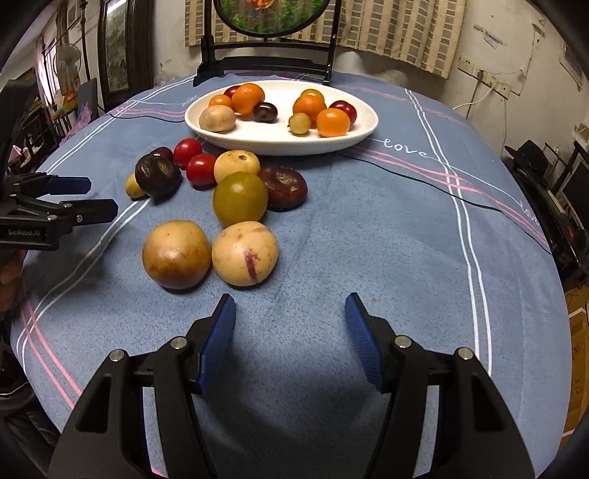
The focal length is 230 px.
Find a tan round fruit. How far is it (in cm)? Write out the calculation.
Position in the image: (244, 250)
Edges: (218, 275), (271, 233)
Apparent size = sqrt((271 - 218)^2 + (275 - 233)^2) = 68 px
True size ≈ 3.9 cm
Depth = focal length * true size / apparent size = 230 * 3.9 / 68 = 13.2 cm
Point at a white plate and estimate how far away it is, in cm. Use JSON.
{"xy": [283, 92], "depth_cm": 33.8}
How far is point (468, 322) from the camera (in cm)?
12.0
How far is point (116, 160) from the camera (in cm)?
22.5
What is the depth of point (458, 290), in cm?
13.8
